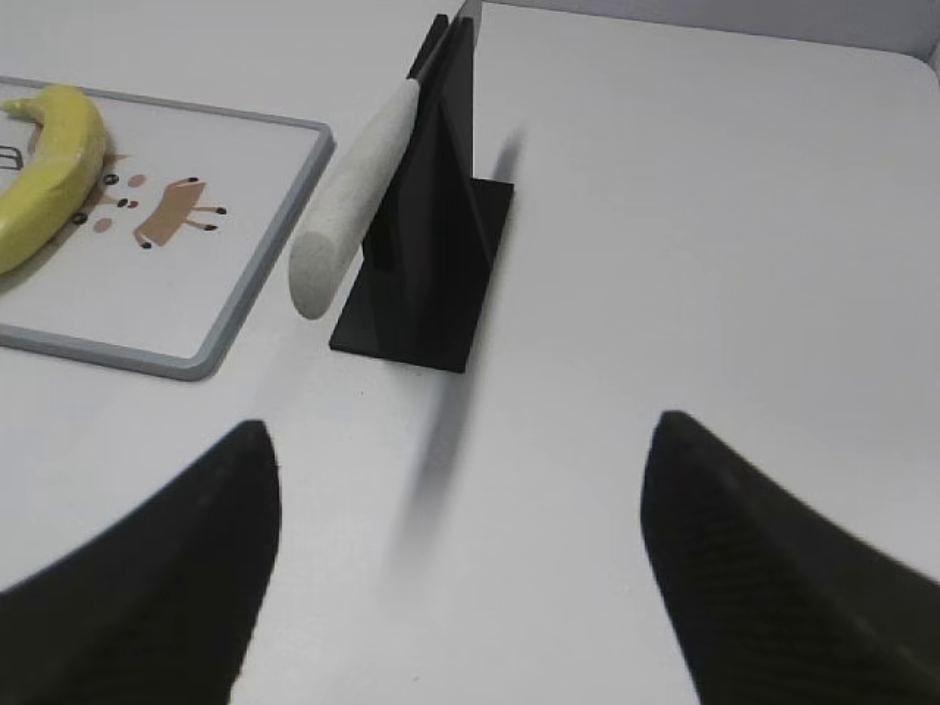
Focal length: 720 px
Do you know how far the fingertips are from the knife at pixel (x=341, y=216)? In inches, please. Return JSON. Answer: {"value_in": 6.2}
